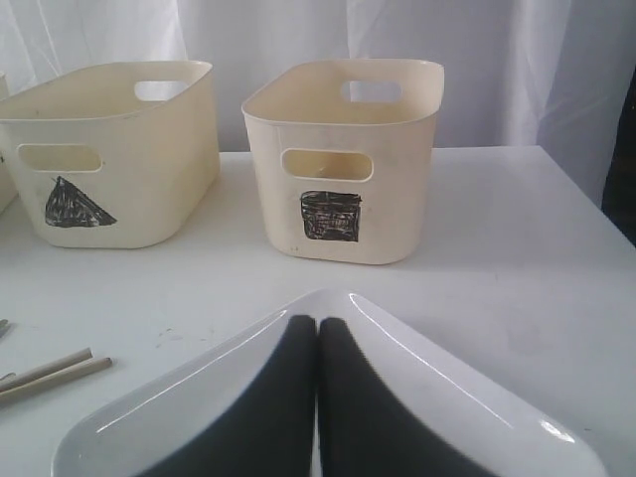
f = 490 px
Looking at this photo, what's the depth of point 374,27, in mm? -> 719 millimetres.
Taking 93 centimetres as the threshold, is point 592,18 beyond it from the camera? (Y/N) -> N
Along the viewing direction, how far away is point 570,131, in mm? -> It's 765 millimetres away.
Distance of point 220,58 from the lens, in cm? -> Somewhere near 73.8 centimetres.
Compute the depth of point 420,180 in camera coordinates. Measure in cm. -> The depth is 43.2 centimetres.
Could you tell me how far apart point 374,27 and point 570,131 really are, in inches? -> It comes to 13.6 inches.
